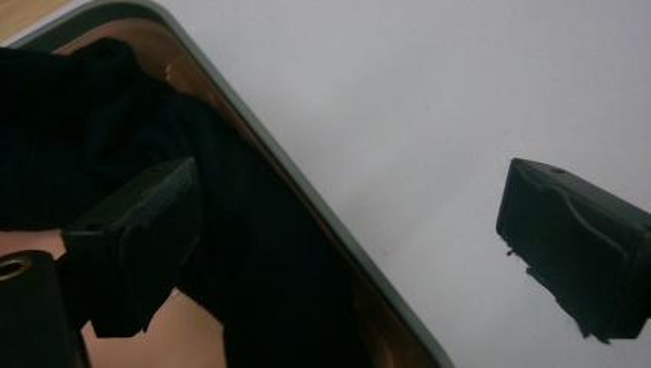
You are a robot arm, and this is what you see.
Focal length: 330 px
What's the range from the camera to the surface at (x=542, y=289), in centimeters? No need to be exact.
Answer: Looks like 21 cm.
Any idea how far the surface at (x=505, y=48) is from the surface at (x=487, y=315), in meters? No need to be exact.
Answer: It's about 0.21 m.
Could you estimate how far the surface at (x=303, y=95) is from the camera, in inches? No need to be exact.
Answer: Depth: 10 in.
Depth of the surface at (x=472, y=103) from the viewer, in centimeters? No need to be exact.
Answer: Roughly 26 cm.
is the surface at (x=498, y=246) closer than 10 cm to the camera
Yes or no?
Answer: no
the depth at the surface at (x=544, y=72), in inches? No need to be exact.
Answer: Around 10 in.
